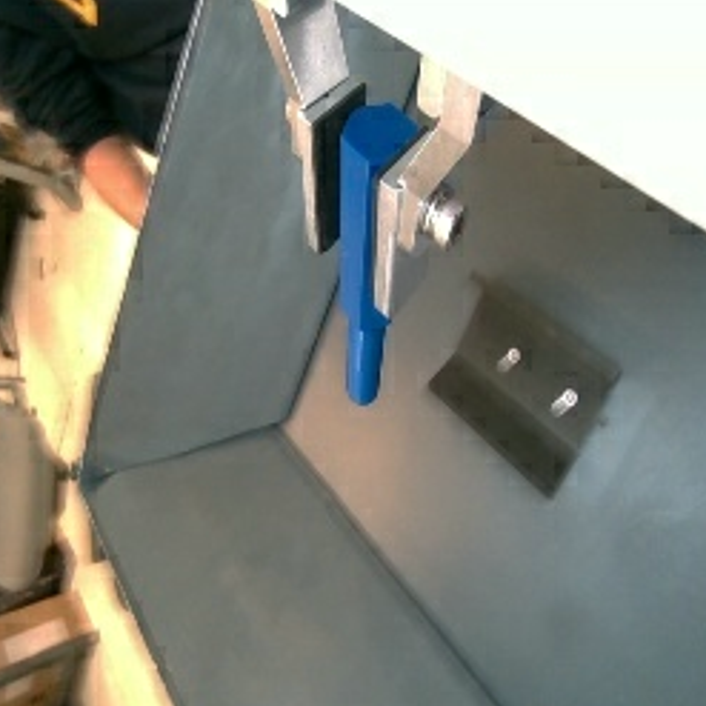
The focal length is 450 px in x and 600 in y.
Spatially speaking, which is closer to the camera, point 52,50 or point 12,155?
point 52,50

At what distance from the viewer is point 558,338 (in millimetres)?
368

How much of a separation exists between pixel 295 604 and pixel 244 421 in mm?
168

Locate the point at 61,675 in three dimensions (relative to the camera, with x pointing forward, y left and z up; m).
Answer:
(1.753, 1.175, -0.977)

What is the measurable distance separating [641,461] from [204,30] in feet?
1.541

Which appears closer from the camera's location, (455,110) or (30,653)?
(455,110)

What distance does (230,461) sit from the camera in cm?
51.8

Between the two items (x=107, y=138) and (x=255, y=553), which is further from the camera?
(x=107, y=138)

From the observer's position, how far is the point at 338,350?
496 mm

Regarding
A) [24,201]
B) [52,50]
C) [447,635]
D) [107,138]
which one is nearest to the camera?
[447,635]

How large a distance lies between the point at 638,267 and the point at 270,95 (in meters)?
0.347

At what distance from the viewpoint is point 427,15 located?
0.077 meters

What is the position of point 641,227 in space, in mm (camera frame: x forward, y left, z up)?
(345, -221, 72)

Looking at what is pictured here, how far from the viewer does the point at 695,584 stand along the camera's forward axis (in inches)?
12.60

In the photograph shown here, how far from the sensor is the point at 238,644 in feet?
1.375

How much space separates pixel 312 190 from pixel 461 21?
0.062 metres

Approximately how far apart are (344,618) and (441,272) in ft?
0.872

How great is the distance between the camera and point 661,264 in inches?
13.27

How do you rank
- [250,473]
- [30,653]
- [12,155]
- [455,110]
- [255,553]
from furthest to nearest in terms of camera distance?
[12,155], [30,653], [250,473], [255,553], [455,110]

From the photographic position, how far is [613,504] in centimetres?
34.9

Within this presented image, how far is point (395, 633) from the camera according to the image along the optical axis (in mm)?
416

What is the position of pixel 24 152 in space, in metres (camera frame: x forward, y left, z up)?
(1.881, 1.435, 0.655)

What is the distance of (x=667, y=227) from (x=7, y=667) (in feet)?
7.044
